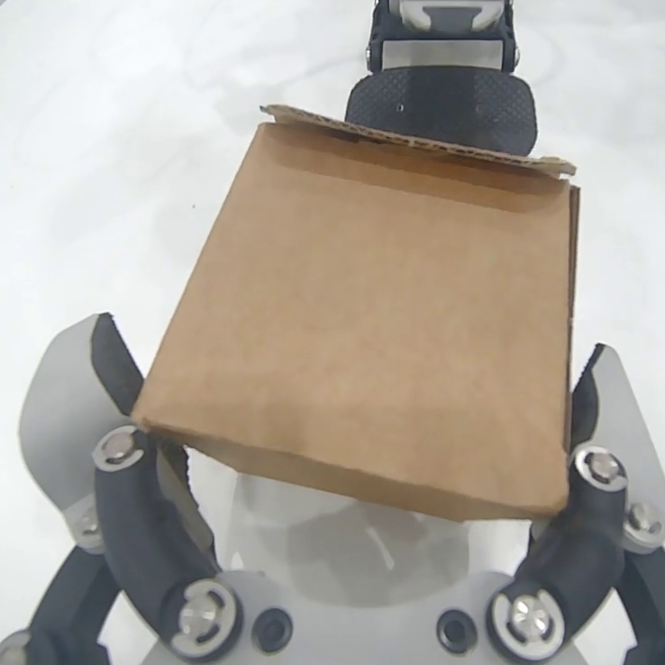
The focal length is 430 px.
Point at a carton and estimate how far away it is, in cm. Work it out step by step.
Location: (379, 332)
Opposite edges: (189, 277), (572, 353)
Apparent size = sqrt((572 - 189)^2 + (353 - 277)^2) = 390 px
Physical size: about 8.5 cm
Distance = focal length * physical size / apparent size = 430 * 8.5 / 390 = 9.4 cm
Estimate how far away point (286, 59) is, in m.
0.256
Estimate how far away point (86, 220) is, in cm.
19.9
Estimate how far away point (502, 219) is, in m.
0.106
